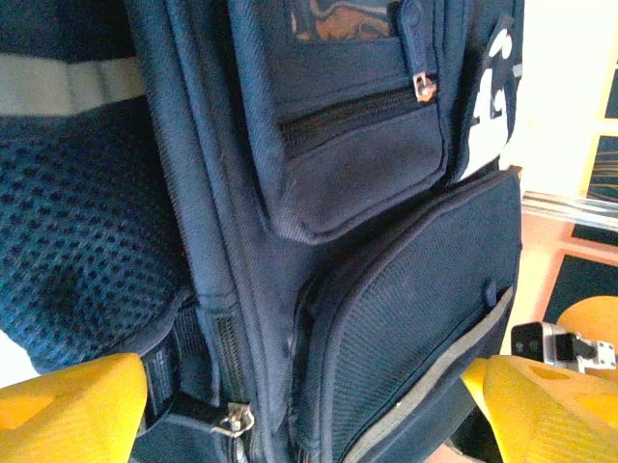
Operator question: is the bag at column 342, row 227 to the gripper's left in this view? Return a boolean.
false
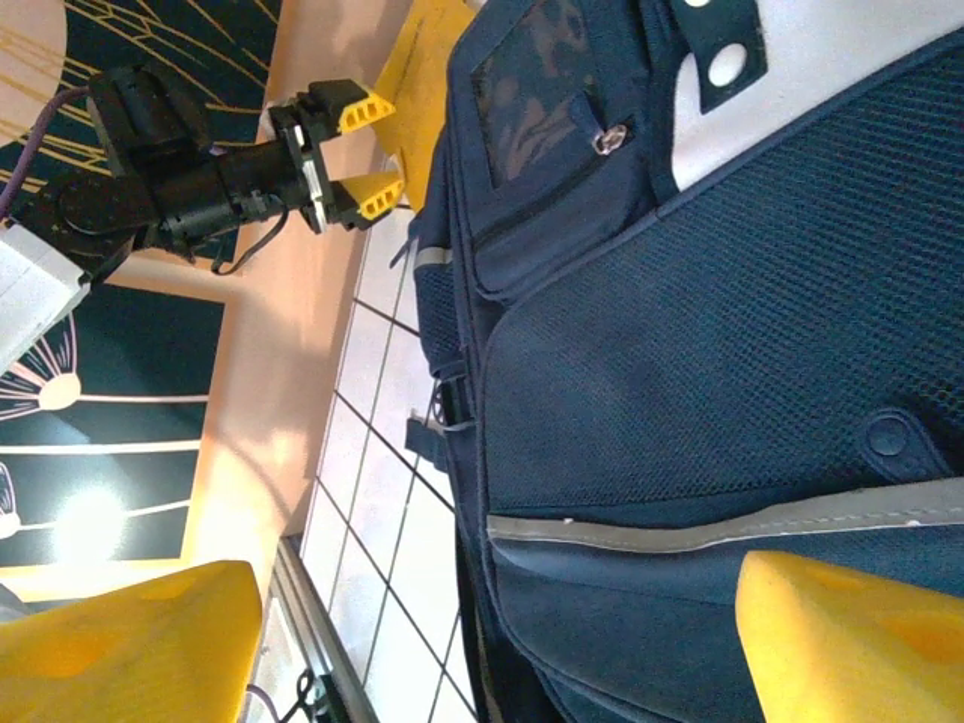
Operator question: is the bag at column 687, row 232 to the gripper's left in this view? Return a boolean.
false
